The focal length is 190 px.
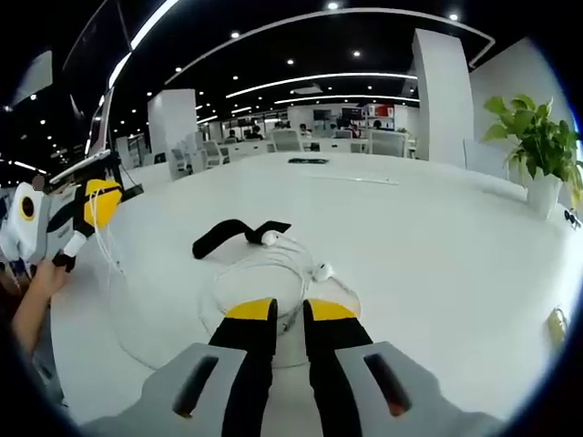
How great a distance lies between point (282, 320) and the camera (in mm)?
121

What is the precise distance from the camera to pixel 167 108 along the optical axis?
3.23m

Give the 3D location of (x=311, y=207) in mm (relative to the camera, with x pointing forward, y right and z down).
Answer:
(302, 35, -15)

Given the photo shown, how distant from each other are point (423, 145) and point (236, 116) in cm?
469.9

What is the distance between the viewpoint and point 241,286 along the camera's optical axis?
0.15 meters

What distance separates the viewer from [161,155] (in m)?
3.54

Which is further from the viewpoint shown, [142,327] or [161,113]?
[161,113]

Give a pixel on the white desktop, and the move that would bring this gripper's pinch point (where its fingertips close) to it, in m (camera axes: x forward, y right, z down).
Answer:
[437,264], offset (0.022, 0.139, -0.007)

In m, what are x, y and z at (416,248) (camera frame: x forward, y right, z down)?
(0.178, 0.141, 0.036)

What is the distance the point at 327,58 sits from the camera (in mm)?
3047

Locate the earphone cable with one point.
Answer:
(273, 264)

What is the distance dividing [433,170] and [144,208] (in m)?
0.97

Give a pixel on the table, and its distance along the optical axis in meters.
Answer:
[437,246], 0.176 meters

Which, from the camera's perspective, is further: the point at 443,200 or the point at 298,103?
the point at 298,103

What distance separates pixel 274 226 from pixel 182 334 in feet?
0.55

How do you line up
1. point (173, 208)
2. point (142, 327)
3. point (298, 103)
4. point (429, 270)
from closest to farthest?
point (142, 327)
point (429, 270)
point (173, 208)
point (298, 103)

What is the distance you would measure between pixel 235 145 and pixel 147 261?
3.04 meters

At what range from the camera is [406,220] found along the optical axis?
24.1 centimetres

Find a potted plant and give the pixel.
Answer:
(537, 146)

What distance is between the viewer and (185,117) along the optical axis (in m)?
3.60

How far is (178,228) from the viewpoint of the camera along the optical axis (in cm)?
26.1

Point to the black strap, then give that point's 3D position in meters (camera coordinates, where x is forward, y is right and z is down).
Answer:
[228, 234], at (0.192, -0.064, 0.018)
